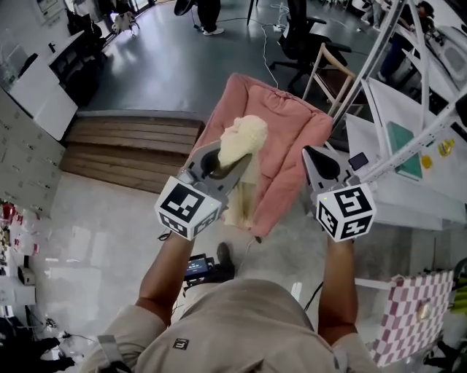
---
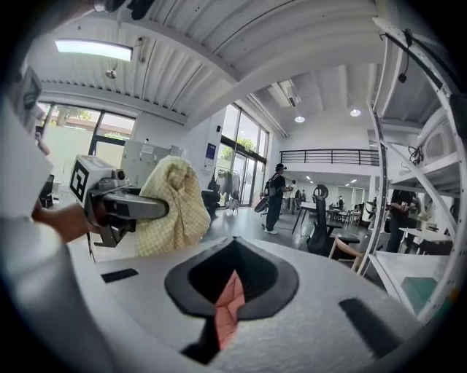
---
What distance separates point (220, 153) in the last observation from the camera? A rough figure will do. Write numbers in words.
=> Four hundred four centimetres.
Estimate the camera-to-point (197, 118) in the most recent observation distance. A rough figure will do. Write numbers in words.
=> Two hundred twenty-two centimetres.
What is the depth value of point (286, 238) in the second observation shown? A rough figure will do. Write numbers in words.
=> Two hundred twenty-two centimetres.
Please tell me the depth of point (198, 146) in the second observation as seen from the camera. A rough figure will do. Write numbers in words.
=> Three hundred six centimetres.
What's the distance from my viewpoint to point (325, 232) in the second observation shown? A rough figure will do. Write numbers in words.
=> Ninety-six centimetres.
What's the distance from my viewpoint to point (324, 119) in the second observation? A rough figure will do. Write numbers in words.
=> Four hundred eighty-eight centimetres.
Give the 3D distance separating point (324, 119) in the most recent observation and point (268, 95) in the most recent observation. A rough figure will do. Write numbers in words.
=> Three hundred sixty-nine centimetres.
